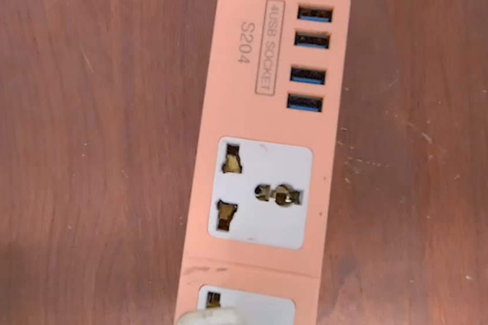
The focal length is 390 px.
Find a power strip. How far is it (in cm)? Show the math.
Pixel: (281, 18)
Edge pixels: (193, 177), (329, 193)
Size in pixels = √((329 - 193)² + (193 - 177)²) = 137 px
Physical size ≈ 5.5 cm
Distance from the camera = focal length · physical size / size in pixels = 390 · 5.5 / 137 = 15.7 cm
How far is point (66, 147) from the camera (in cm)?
18.6
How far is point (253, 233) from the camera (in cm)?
15.4
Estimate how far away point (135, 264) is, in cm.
17.6
